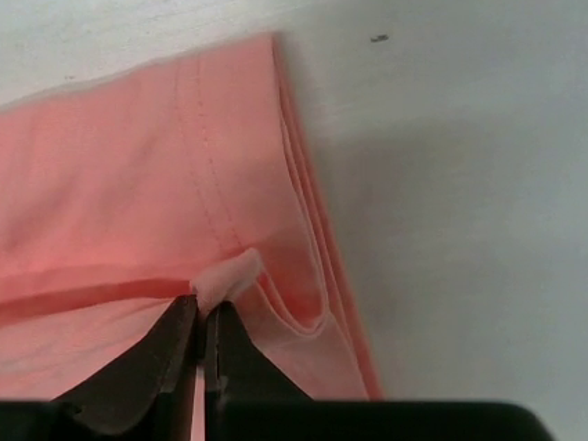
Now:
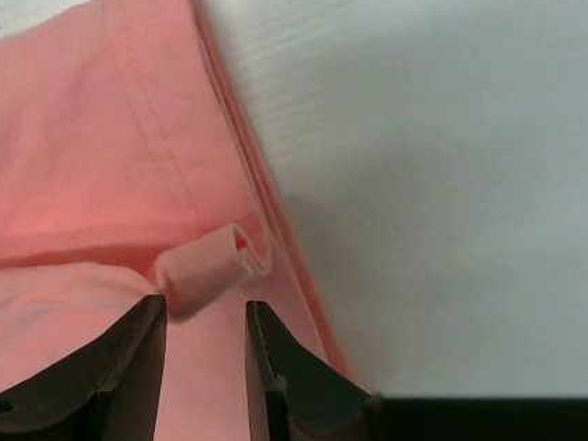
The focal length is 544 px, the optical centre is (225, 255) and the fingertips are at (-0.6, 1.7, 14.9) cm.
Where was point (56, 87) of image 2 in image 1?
[120, 147]
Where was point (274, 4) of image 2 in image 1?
[378, 88]
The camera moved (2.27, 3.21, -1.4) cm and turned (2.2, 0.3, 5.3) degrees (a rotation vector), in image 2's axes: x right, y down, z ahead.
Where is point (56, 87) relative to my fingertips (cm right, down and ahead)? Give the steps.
Match in image 1: (120, 147)
Lens distortion: small
With the camera's turn undone = (120, 147) rotated by (-2.2, -0.3, -5.3) degrees = (109, 179)
Shift in y = 179 − 87 = 92 px
Pixels from centre = 179 − 255 = -76 px
Depth = (focal length × move down − pixels from centre × move ahead) / shift = (544 × 3.21 − (-76) × (-1.4)) / 92 = (1746.24 − 106.4) / 92 = 1639.84 / 92 = 17.8 cm
Right of the camera = (x − centre x) × depth / focal length = (56 − 225) × 17.8 / 544 = -5.5 cm
Down from the camera = (y − centre y) × depth / focal length = (87 − 255) × 17.8 / 544 = -5.5 cm
From the fingertips = (right, down, depth) − fingertips = (-5.5, -5.5, 17.8) − (-0.6, 1.7, 14.9) = (-4.9, -7.2, 2.9) cm
Between the fingers? no
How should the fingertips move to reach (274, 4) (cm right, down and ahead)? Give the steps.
Match in image 1: (378, 88)
Lens distortion: small
With the camera's turn undone = (378, 88) rotated by (-2.2, -0.3, -5.3) degrees = (358, 98)
Shift in y = 98 − 4 = 94 px
Pixels from centre = 98 − 255 = -157 px
Depth = (focal length × move down − pixels from centre × move ahead) / shift = (544 × 3.21 − (-157) × (-1.4)) / 94 = (1746.24 − 219.8) / 94 = 1526.44 / 94 = 16.2 cm
Right of the camera = (x − centre x) × depth / focal length = (274 − 225) × 16.2 / 544 = 1.5 cm
Down from the camera = (y − centre y) × depth / focal length = (4 − 255) × 16.2 / 544 = -7.5 cm
From the fingertips = (right, down, depth) − fingertips = (1.5, -7.5, 16.2) − (-0.6, 1.7, 14.9) = (2.1, -9.2, 1.3) cm
Between the fingers? no
